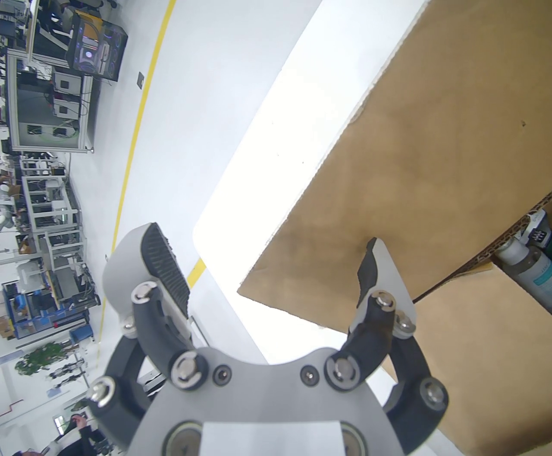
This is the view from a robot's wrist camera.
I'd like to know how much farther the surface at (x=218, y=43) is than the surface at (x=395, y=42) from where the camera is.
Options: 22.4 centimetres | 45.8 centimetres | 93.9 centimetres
93.9 centimetres
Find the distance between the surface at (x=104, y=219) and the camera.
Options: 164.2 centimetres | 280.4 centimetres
280.4 centimetres
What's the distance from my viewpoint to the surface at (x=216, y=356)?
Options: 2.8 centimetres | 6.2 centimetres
6.2 centimetres
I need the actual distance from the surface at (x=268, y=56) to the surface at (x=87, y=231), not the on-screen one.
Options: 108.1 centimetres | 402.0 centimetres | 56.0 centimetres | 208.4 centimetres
402.0 centimetres
